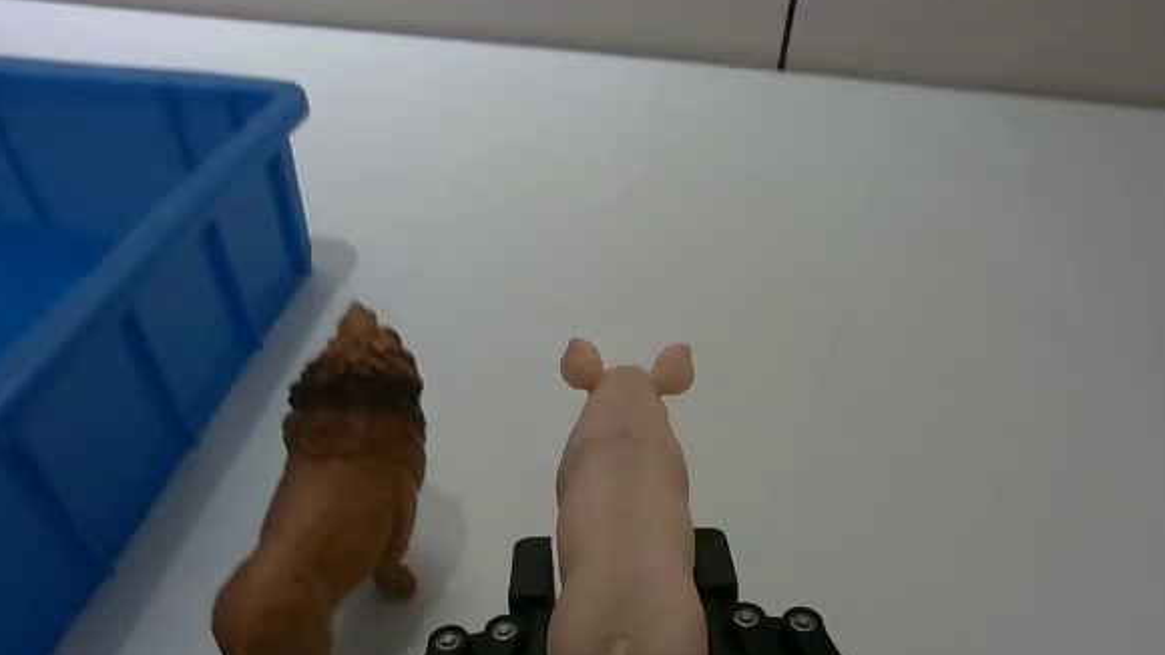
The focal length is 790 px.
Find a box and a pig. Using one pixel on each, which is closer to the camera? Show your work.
Box: at (157, 306), depth ≈ 21.8 cm
Pig: at (617, 477), depth ≈ 15.7 cm
Depths: 15.7 < 21.8
Closer to the camera: pig
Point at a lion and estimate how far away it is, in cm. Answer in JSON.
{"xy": [328, 517], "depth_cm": 17.2}
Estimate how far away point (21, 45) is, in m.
0.48
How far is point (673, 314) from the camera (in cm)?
31.6
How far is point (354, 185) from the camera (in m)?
0.38
